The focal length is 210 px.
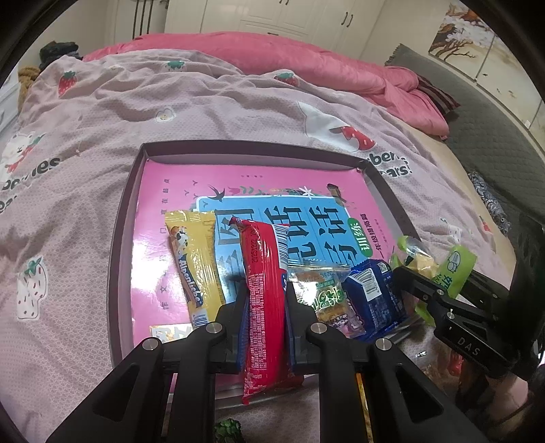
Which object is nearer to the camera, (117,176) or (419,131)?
(117,176)

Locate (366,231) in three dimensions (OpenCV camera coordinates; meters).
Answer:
(0.115, -0.002, 0.229)

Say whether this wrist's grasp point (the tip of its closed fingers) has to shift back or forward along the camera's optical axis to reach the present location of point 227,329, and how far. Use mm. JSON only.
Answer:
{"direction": "back", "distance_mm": 52}

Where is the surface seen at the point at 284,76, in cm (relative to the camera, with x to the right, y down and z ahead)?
(3.8, -36.1, 38.3)

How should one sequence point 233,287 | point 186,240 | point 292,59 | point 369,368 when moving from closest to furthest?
point 369,368 < point 186,240 < point 233,287 < point 292,59

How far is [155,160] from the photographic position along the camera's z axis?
0.626ft

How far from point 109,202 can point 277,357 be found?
196 millimetres

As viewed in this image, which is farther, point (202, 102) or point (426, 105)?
point (426, 105)

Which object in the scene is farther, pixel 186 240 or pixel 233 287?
pixel 233 287

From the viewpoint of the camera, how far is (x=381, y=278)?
165 millimetres

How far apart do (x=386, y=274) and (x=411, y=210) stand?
184 mm

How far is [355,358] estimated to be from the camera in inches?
2.52

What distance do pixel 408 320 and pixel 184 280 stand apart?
0.658 ft

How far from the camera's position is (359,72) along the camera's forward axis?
61.6 centimetres

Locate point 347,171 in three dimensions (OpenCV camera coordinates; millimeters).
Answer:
(113, -88, 277)

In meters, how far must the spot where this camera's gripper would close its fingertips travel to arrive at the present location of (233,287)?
0.04

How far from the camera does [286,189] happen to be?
0.752 ft

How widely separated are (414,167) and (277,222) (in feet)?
1.21

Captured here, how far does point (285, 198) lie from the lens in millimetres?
221

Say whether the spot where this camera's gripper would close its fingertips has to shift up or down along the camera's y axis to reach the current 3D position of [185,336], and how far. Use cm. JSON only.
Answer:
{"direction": "down", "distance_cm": 3.6}

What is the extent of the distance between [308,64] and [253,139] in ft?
1.57

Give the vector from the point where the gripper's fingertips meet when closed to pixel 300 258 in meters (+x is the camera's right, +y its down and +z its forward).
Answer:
(0.029, -0.012, 0.053)

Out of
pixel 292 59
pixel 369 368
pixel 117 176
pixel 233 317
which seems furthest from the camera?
pixel 292 59

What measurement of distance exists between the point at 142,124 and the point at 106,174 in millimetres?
114

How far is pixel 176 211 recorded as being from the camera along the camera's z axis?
151 mm

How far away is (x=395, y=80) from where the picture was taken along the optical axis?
2.967ft

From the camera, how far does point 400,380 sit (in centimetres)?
4.9
